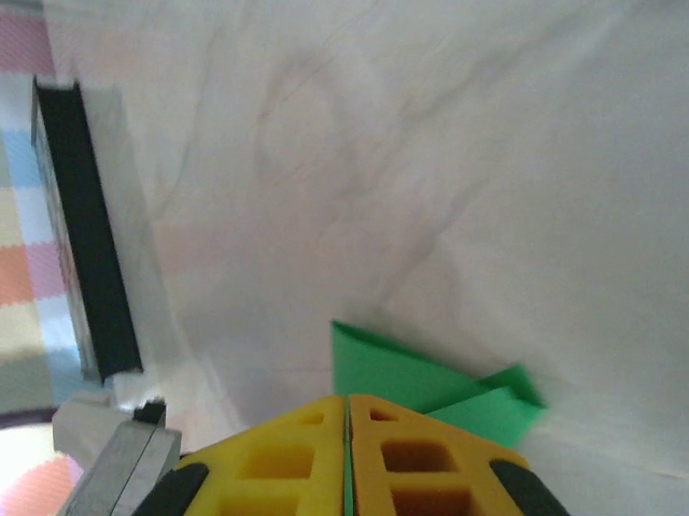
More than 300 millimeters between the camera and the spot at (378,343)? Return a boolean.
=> False
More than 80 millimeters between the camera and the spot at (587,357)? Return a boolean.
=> True
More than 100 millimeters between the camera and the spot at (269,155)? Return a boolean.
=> True
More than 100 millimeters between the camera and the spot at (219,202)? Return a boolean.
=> True
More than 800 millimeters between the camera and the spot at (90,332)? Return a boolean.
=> False
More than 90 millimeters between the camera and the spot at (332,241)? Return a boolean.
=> True
